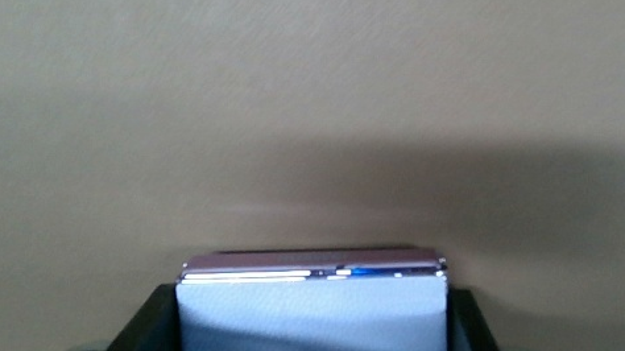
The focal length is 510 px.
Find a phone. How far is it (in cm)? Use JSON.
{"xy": [305, 342], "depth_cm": 13.7}
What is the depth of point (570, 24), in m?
0.14
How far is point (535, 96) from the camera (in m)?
0.15
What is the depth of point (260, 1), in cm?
15.1
